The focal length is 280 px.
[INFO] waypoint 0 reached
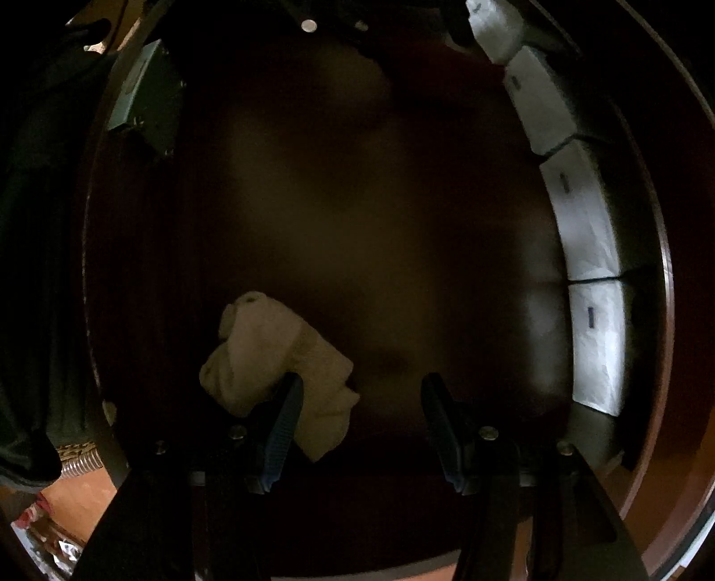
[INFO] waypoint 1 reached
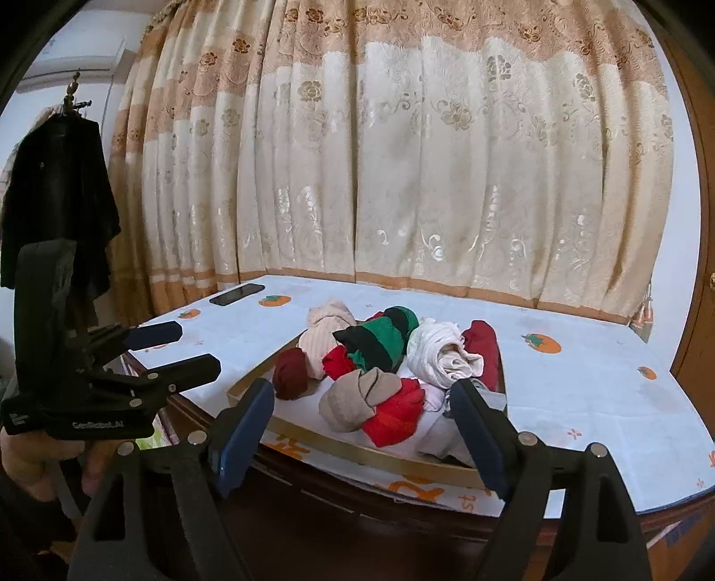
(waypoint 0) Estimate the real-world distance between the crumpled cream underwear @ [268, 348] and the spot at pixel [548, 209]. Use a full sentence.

The distance of the crumpled cream underwear @ [268, 348] from the spot at pixel [548, 209] is about 19.8 centimetres.

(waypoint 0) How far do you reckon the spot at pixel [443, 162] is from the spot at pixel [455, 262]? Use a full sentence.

The segment joining the spot at pixel [443, 162] and the spot at pixel [455, 262] has a length of 6.2 centimetres.

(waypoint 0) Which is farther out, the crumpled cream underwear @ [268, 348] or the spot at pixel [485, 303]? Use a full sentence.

When the crumpled cream underwear @ [268, 348] and the spot at pixel [485, 303] are compared by camera distance, the farther is the spot at pixel [485, 303].

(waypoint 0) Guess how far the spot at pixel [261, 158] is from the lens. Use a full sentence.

The camera is separated from the spot at pixel [261, 158] by 13.4 centimetres.

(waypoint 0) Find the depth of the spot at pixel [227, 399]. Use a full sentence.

The spot at pixel [227, 399] lies at roughly 10.6 centimetres from the camera.

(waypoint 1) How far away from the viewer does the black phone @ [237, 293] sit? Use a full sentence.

Judging by eye, the black phone @ [237, 293] is 71.5 centimetres from the camera.

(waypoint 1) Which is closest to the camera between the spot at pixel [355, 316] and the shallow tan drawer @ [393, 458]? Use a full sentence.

The spot at pixel [355, 316] and the shallow tan drawer @ [393, 458] differ in depth, and the closer of them is the shallow tan drawer @ [393, 458].

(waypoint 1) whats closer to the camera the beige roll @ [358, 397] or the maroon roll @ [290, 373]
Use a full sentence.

In the depth comparison of the beige roll @ [358, 397] and the maroon roll @ [290, 373], the closer one is the beige roll.

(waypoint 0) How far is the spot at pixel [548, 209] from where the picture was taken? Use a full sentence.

Along the camera's viewing axis, the spot at pixel [548, 209] is 15.3 centimetres out.

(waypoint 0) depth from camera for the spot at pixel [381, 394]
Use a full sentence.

From where the picture was taken, the spot at pixel [381, 394] is about 14.2 centimetres away.

